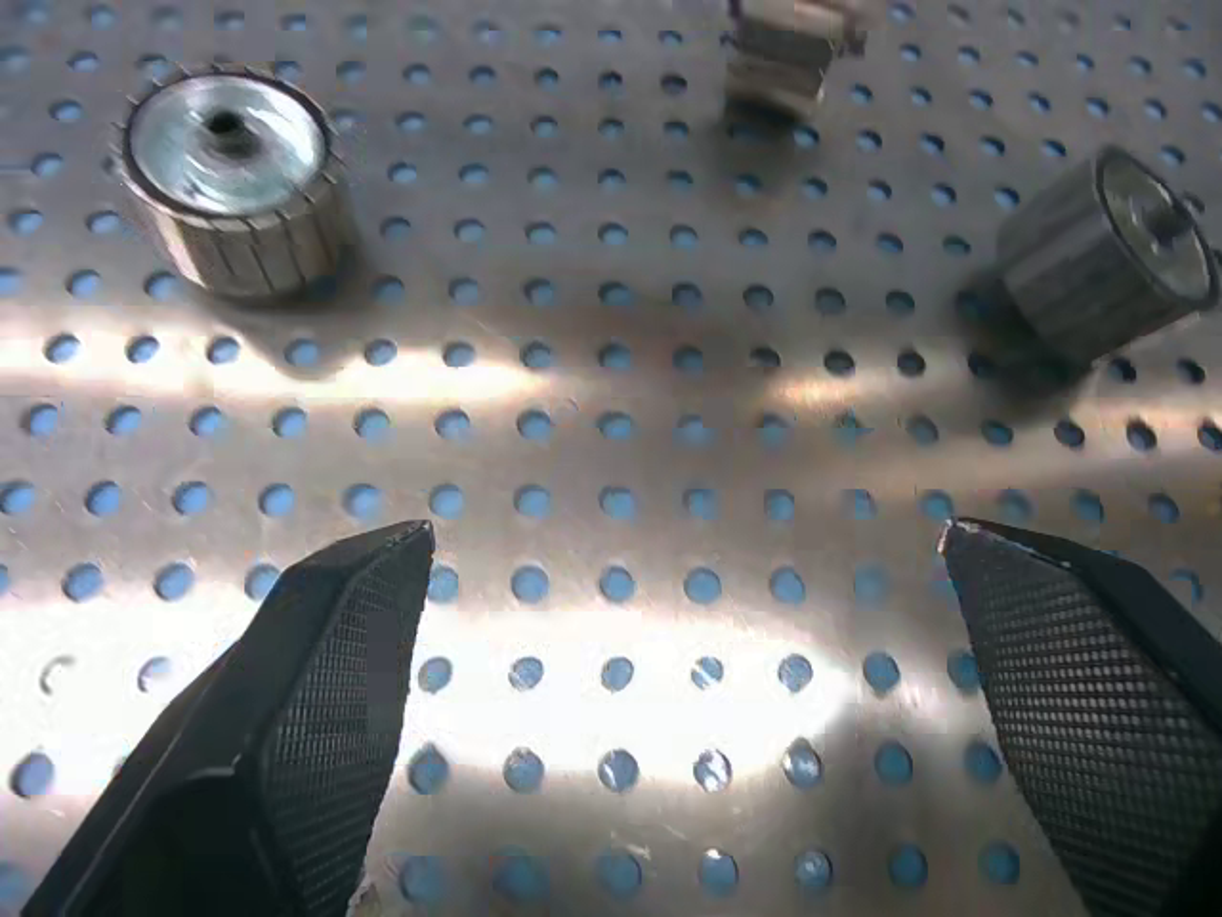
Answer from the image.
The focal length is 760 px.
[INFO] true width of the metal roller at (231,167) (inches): 1.6
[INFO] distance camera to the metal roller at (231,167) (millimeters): 148
